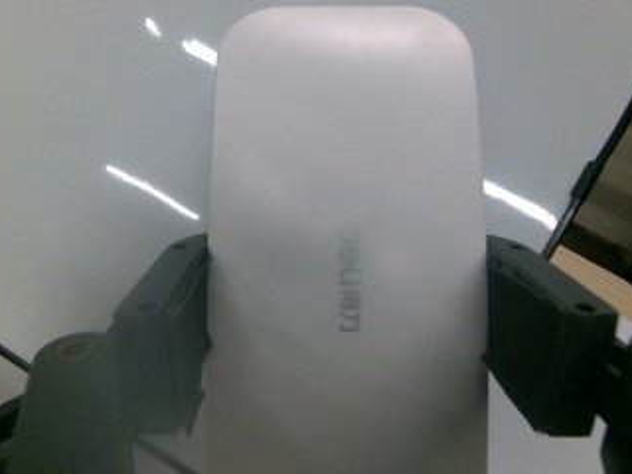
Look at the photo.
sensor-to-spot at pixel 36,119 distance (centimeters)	14.4
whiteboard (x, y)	34,119
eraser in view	yes
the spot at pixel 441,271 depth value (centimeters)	9.1
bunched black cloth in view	no
